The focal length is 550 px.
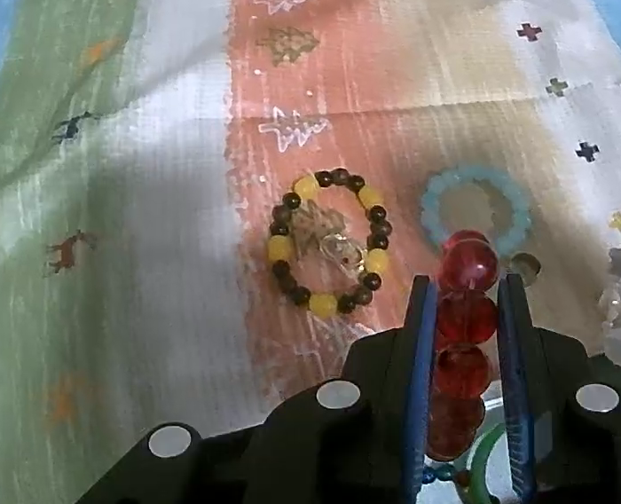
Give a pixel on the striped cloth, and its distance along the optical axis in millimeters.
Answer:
[100,107], 330 millimeters

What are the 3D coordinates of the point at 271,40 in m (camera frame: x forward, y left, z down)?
(0.354, 0.032, -0.141)

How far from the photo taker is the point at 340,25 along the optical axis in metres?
0.37

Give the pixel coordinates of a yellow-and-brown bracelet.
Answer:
(328, 242)

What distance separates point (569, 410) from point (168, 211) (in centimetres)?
26.7

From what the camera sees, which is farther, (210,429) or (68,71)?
(68,71)

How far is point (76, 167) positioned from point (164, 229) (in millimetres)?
73

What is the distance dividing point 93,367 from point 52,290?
5.1cm

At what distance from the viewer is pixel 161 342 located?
272 millimetres

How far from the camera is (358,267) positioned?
0.965 feet

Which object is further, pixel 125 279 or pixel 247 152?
pixel 247 152

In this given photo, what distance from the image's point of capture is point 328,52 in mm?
359

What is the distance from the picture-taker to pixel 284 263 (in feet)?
0.96

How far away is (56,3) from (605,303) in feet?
1.51

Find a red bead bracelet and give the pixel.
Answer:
(463, 312)

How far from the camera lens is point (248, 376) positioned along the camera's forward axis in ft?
0.87

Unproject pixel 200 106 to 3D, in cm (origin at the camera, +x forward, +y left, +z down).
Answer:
(33.5, 7.3, -8.9)

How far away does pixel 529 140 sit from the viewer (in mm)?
334

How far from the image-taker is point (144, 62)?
35.2 cm

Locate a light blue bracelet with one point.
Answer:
(475,201)

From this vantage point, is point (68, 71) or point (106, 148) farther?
point (68, 71)
